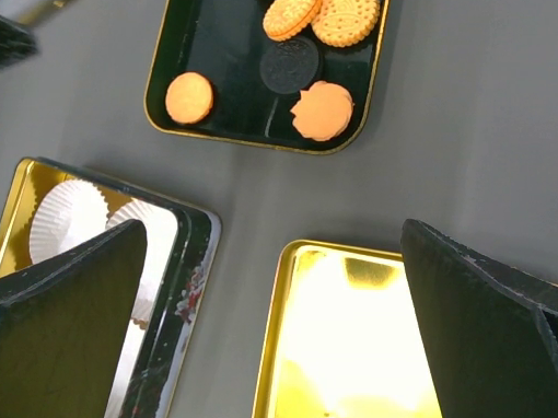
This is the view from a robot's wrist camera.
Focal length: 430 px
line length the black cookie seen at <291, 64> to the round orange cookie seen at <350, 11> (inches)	2
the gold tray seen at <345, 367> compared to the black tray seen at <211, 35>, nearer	gold tray
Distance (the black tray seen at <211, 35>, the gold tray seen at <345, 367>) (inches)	11
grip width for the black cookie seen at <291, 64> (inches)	2
